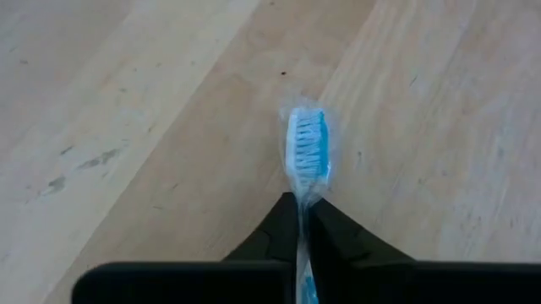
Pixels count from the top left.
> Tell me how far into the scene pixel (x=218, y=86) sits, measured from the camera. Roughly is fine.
I'd estimate 9 cm.
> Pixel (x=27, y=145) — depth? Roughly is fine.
8 cm, roughly.
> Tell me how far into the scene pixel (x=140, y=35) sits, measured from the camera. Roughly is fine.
9 cm, roughly.
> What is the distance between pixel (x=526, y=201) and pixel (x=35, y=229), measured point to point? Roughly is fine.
About 15 cm, straight-line.
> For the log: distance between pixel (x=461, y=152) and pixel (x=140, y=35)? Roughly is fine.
Best guess: 11 cm.
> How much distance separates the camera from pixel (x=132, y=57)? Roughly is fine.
9 cm, roughly.
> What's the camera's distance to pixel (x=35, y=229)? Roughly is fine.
The depth is 8 cm.
